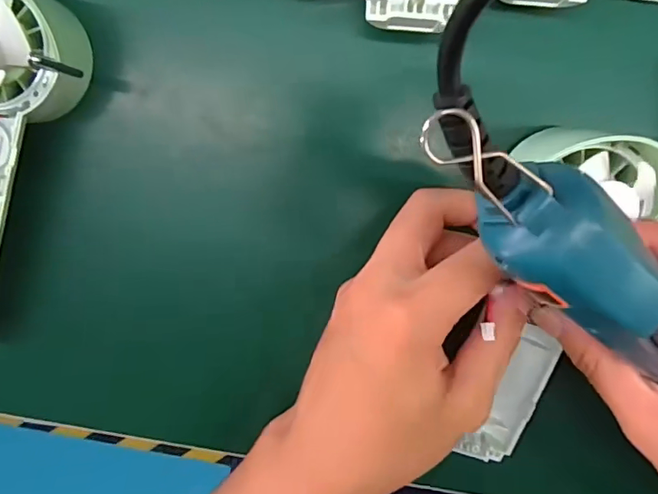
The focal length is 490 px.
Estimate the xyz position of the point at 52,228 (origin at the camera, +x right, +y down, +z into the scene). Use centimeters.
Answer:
(-14.7, -1.0, 25.9)

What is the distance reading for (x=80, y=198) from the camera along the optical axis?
265 mm

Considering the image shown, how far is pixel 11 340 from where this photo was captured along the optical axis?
264mm

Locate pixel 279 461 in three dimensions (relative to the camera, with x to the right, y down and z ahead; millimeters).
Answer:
(-22, 97, 230)

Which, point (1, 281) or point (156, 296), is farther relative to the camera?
point (156, 296)

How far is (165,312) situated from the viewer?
35.2 cm

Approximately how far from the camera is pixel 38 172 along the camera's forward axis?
9.40 inches

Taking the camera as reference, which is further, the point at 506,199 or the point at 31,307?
the point at 31,307

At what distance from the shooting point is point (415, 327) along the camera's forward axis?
7.46 inches

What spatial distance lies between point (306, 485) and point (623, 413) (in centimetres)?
13.8

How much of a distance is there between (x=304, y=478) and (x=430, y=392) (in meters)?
0.07

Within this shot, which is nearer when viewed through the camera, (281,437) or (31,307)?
(281,437)

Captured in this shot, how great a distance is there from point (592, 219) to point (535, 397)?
0.506 feet

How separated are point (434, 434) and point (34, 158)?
0.735 feet

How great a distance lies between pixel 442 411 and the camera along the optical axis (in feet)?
0.68

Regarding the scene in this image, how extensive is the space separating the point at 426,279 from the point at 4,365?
23.0 cm

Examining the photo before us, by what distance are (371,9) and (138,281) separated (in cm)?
22.4

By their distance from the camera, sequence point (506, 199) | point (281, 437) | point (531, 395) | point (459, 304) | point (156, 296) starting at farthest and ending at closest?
point (156, 296)
point (531, 395)
point (281, 437)
point (459, 304)
point (506, 199)

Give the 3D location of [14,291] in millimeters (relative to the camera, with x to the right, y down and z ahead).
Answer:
(-162, 22, 253)

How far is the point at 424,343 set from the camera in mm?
192

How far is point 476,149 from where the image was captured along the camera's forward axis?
0.388 feet

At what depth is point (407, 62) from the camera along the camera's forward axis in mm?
247

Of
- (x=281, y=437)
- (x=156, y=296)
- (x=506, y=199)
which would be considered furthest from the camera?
(x=156, y=296)
